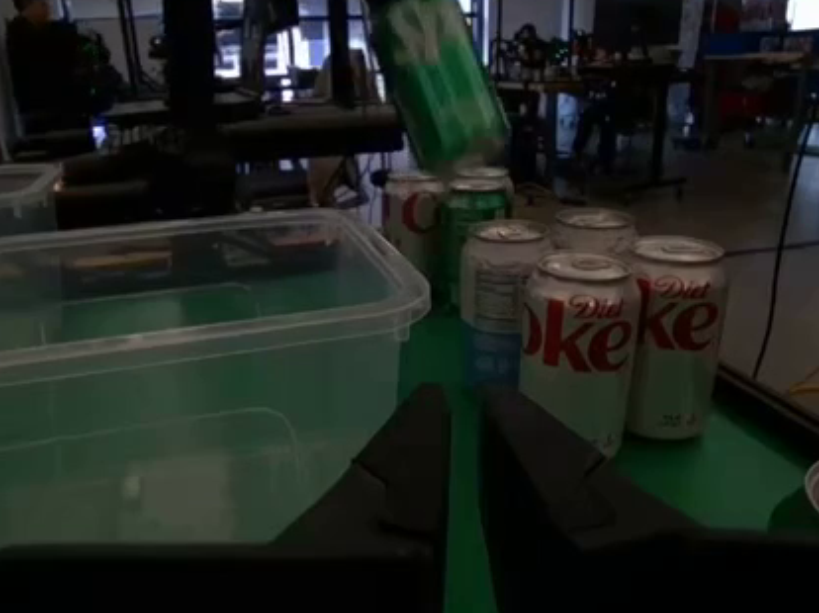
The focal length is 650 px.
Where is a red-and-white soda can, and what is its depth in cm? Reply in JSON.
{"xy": [582, 313], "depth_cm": 34.1}
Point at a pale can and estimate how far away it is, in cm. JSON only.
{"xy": [507, 246], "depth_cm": 42.0}
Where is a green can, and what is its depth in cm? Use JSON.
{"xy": [477, 204], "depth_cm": 62.3}
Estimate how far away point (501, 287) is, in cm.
42.2
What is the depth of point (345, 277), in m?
0.353
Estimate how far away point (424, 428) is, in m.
0.084
